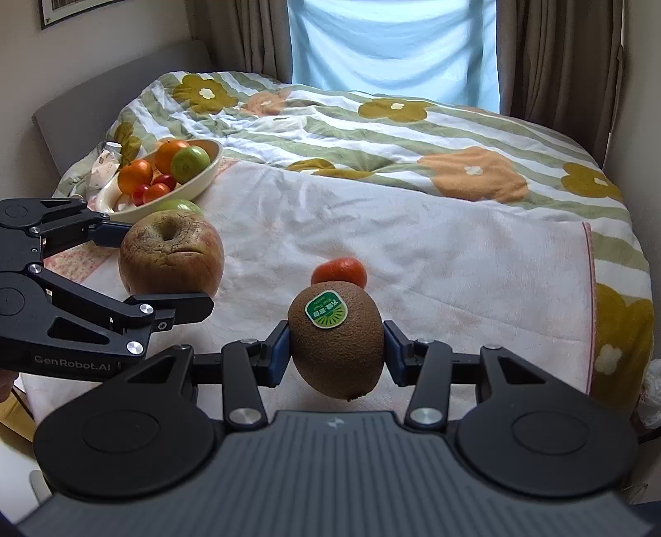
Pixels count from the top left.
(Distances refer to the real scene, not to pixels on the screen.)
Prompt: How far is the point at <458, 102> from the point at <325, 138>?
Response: 0.851m

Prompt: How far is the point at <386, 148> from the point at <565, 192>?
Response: 0.503m

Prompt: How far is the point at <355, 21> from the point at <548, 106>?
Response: 1.019m

